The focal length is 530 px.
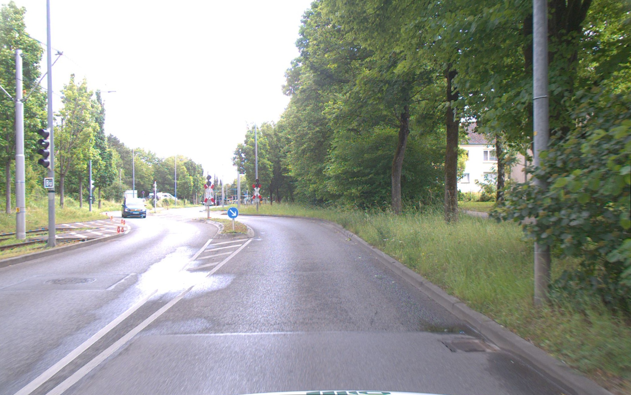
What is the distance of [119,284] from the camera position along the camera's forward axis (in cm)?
920

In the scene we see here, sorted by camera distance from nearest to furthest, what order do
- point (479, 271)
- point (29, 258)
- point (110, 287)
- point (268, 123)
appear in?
point (479, 271) < point (110, 287) < point (29, 258) < point (268, 123)

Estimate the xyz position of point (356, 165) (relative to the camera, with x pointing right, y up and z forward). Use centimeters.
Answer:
(176, 139, 2643)

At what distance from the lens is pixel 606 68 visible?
7.75 m

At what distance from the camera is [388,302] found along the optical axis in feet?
24.7

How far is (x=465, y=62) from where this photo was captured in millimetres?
10623

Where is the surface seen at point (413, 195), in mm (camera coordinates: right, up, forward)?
(4480, -66, 25493)

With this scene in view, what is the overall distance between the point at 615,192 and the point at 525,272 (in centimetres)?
284

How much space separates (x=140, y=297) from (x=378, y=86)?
11.3 metres

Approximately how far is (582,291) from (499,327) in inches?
37.5

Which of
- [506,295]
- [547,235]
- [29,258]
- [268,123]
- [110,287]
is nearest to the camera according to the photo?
[547,235]

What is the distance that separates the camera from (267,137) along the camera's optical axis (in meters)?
63.6

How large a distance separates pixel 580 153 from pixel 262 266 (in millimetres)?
7163

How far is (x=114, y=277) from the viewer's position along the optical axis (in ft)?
32.5

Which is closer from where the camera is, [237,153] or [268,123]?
[237,153]

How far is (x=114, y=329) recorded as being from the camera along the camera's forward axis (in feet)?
20.1

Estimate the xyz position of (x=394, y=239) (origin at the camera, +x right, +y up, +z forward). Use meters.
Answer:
(1.78, -1.03, 12.85)

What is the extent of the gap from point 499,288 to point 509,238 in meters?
4.00

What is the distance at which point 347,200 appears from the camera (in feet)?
84.8

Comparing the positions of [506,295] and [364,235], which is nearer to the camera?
[506,295]

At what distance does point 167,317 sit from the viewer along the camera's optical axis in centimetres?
669

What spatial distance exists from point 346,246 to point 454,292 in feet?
25.7
